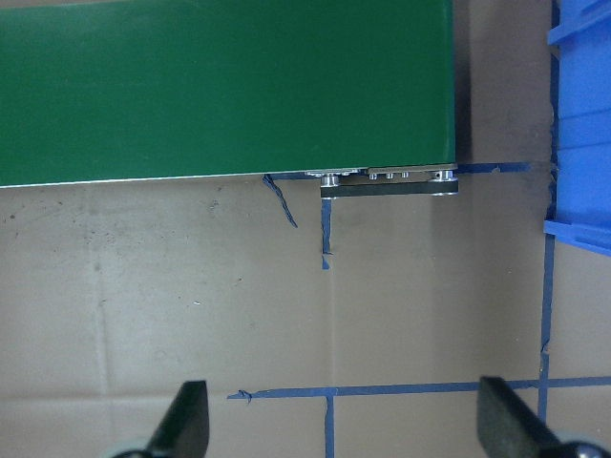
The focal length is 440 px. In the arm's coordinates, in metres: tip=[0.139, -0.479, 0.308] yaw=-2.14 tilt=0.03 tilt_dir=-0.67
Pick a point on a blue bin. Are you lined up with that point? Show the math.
Blue bin: pixel (582, 35)
Going straight down, the gripper lands at: (319, 266)
Gap right in the picture: about 0.239 m
Gap up in the picture: about 0.215 m
Picture right, in the arm's axes = (cos(yaw), sin(yaw)) = (cos(-2.14), sin(-2.14)) = (-0.539, -0.842)
Picture up, in the arm's axes = (-sin(yaw), cos(yaw)) = (0.842, -0.539)
Move = gap right * picture right + gap up * picture up = 0.239 * (-0.539, -0.842) + 0.215 * (0.842, -0.539) = (0.052, -0.317) m
Goal = tip + move = (0.139, -0.479) + (0.052, -0.317) = (0.191, -0.796) m
Distance to move = sqrt(0.052^2 + (-0.317)^2) = 0.321 m
Lined up (within 0.02 m)? 0.321 >= 0.02, so no
